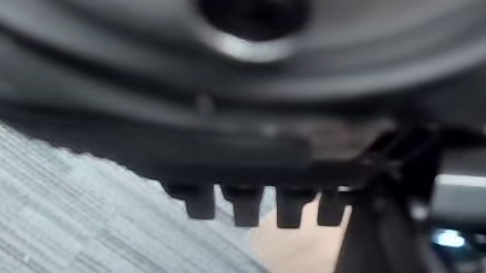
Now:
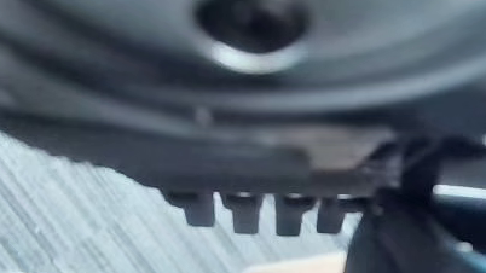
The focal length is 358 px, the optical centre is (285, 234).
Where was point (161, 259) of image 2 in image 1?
[159, 250]
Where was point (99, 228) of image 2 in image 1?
[88, 239]
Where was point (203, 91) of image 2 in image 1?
moved
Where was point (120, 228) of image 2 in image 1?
[108, 233]
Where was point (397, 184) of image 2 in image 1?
on the gripper
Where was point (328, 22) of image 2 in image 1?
moved
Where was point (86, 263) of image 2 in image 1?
out of view
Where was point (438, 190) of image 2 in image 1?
moved
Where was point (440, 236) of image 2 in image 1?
on the gripper
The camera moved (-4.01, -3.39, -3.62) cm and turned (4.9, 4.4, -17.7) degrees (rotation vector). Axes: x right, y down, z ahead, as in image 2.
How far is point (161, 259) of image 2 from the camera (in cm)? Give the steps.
Same point in image 1: (159, 250)
Lens distortion: small
With the camera's turn undone = (159, 250) rotated by (-4.9, -4.4, 17.7) degrees = (124, 236)
Disparity in x = 124 - 161 = -37 px
Pixels from centre = 124 - 285 = -161 px
Depth = (focal length * move right - pixels from centre * move ahead) / disparity = (358 * (-4.01) - (-161) * (-3.62)) / (-37) = (-1435.58 - 582.82) / (-37) = -2018.4 / (-37) = 54.6 cm
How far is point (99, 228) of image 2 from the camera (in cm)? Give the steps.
Same point in image 1: (88, 239)
Lens distortion: small
With the camera's turn undone = (88, 239) rotated by (-4.9, -4.4, 17.7) degrees = (55, 203)
Disparity in x = 55 - 99 = -44 px
Pixels from centre = 55 - 285 = -230 px
Depth = (focal length * move right - pixels from centre * move ahead) / disparity = (358 * (-4.01) - (-230) * (-3.62)) / (-44) = (-1435.58 - 832.6) / (-44) = -2268.18 / (-44) = 51.5 cm
